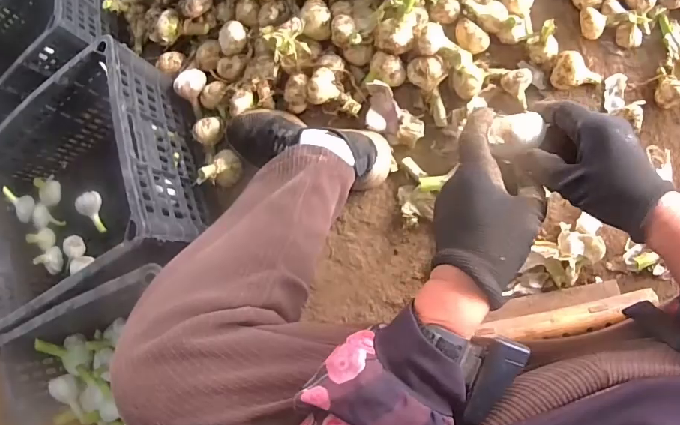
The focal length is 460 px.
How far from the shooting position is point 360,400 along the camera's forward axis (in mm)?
285

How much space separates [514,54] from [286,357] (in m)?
0.54

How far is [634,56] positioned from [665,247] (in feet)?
1.51

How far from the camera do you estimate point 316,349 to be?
393 mm

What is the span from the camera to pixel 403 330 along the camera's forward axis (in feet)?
1.01

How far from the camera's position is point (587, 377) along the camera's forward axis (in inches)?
11.01

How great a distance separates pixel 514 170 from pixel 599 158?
0.08m

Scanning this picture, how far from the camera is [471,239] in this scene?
312mm

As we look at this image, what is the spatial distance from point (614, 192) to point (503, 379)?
162mm

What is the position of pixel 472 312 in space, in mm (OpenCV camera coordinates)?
(90, 70, 306)

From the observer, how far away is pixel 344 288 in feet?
2.16

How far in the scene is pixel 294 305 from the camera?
0.46m

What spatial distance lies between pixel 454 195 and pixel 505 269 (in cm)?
6.7

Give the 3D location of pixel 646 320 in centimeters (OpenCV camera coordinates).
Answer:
(25.0, 9.6, 31.6)

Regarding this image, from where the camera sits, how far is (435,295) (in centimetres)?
31.8

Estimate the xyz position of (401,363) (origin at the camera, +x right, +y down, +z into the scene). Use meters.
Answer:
(0.037, 0.100, 0.294)

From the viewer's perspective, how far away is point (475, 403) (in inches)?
12.12

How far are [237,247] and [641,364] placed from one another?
36.1 cm
